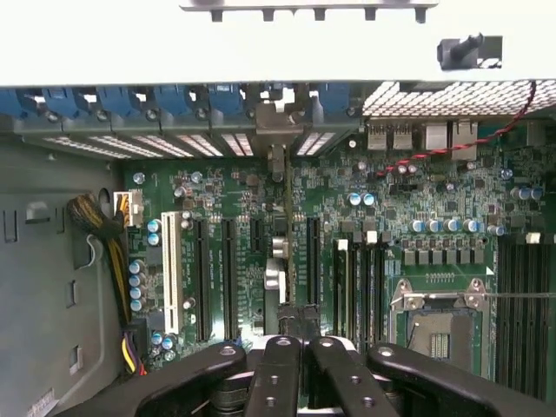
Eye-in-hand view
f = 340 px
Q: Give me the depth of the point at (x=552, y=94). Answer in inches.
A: 6.1 in.
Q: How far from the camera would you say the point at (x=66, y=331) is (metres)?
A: 0.187 m.
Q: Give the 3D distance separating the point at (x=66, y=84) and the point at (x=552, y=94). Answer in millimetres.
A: 195 mm.
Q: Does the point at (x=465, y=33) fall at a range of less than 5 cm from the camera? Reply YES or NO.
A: NO.
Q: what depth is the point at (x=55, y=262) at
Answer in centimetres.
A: 17.8 cm.
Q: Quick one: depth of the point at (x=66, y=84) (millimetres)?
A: 97 mm.
